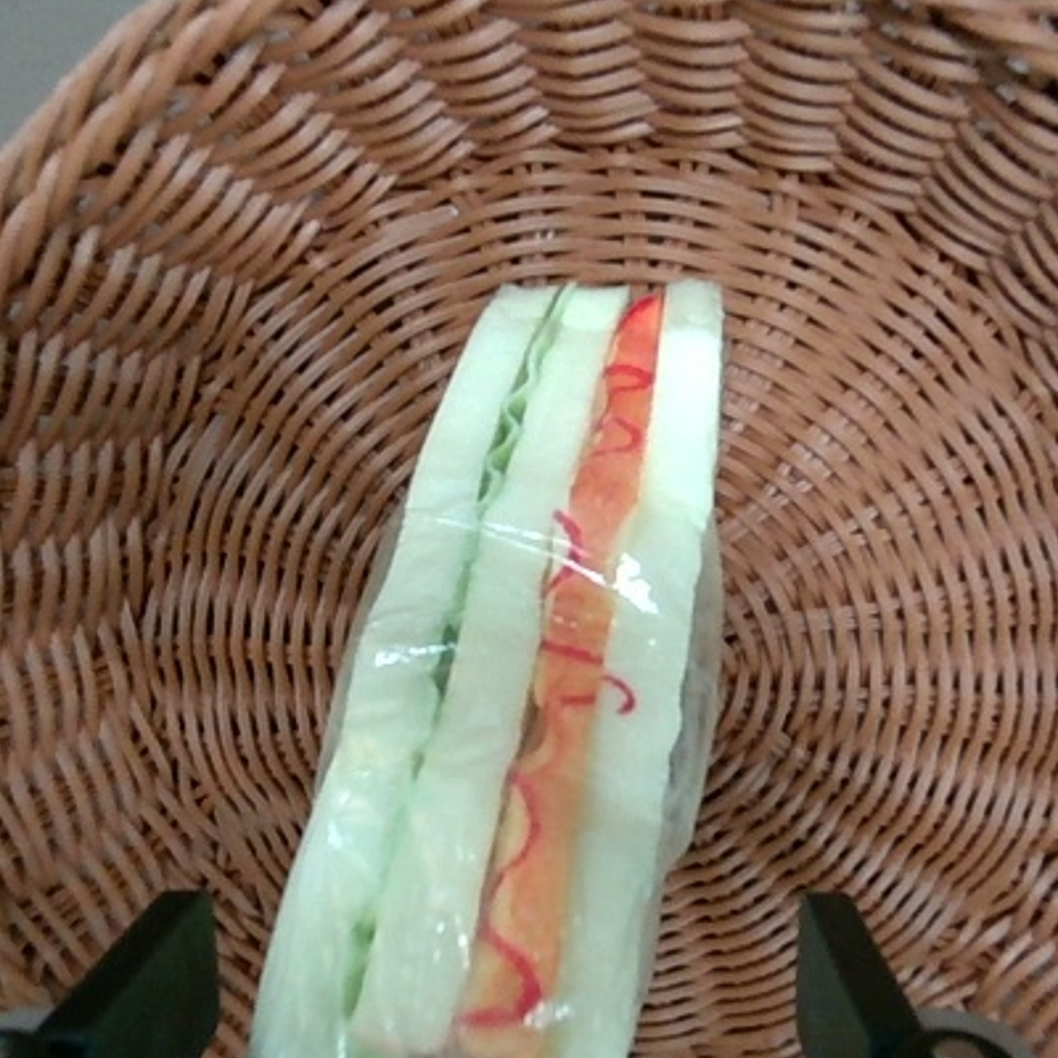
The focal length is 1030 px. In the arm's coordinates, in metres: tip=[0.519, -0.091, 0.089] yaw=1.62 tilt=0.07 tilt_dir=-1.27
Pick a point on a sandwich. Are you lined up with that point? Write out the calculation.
Sandwich: pixel (519, 784)
Where the gripper would land: (515, 913)
Gap right in the picture ≈ 0.004 m
Gap up in the picture ≈ 0.029 m
Picture right, in the arm's axes = (cos(yaw), sin(yaw)) = (cos(1.62), sin(1.62)) = (-0.049, 0.999)
Picture up, in the arm's axes = (-sin(yaw), cos(yaw)) = (-0.999, -0.049)
Move = gap right * picture right + gap up * picture up = 0.004 * (-0.049, 0.999) + 0.029 * (-0.999, -0.049) = (-0.029, 0.003) m
Target = tip + move = (0.519, -0.091) + (-0.029, 0.003) = (0.490, -0.088) m
Distance to move = sqrt((-0.029)^2 + 0.003^2) = 0.029 m
Lined up (within 0.02 m)? 0.029 >= 0.02, so no
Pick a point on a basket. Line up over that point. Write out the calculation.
Basket: pixel (1009, 334)
Where the gripper would land: (515, 913)
Gap right in the picture ≈ 0.097 m
Gap up in the picture ≈ 0.092 m
Picture right, in the arm's axes = (cos(yaw), sin(yaw)) = (cos(1.62), sin(1.62)) = (-0.049, 0.999)
Picture up, in the arm's axes = (-sin(yaw), cos(yaw)) = (-0.999, -0.049)
Move = gap right * picture right + gap up * picture up = 0.097 * (-0.049, 0.999) + 0.092 * (-0.999, -0.049) = (-0.097, 0.092) m
Target = tip + move = (0.519, -0.091) + (-0.097, 0.092) = (0.422, 0.001) m
Distance to move = sqrt((-0.097)^2 + 0.092^2) = 0.134 m
Lined up before the move (within 0.02 m)? 0.134 >= 0.02, so no
